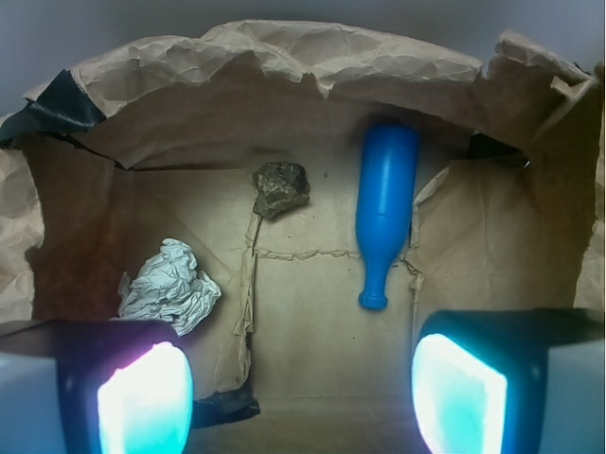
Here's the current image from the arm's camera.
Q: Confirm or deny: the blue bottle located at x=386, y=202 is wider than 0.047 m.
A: No.
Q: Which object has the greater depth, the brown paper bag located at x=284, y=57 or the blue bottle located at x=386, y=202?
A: The blue bottle.
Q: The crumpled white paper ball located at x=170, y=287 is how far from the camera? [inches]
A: 6.8 in.
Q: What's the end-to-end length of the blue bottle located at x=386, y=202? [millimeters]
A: 112 mm.
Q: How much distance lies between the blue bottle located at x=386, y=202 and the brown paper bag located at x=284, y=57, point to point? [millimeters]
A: 103 mm.
